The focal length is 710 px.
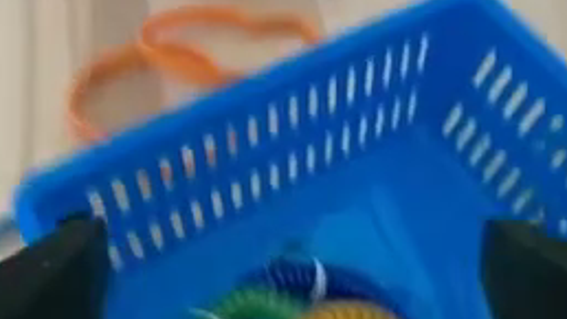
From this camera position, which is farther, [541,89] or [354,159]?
[354,159]

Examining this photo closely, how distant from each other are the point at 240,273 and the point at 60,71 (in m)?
0.106

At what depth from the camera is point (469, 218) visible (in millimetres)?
240

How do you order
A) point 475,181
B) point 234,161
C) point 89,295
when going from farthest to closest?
point 475,181 > point 234,161 > point 89,295

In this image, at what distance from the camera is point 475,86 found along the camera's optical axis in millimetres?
233

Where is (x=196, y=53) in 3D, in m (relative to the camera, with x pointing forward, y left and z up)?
(0.271, 0.034, 0.041)

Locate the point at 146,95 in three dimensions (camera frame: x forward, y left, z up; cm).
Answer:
(26.0, 5.1, 2.4)

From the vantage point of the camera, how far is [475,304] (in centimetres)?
22.5

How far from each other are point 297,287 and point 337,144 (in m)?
0.050

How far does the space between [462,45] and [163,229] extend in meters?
0.110

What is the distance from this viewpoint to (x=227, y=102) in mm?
192

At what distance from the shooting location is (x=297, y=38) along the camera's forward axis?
0.921ft

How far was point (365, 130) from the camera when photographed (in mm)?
240

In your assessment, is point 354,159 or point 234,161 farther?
point 354,159

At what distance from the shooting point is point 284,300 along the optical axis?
199mm

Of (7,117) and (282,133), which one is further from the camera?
(7,117)

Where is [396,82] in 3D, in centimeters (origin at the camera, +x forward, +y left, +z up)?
(23.0, -3.6, 2.5)

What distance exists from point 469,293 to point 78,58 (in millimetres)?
163

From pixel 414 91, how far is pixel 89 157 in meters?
0.113

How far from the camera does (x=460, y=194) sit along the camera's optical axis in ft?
0.803

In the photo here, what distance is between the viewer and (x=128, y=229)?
0.666 ft

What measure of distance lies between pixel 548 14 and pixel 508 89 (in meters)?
0.093

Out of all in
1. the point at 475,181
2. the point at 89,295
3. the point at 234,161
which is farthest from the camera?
the point at 475,181
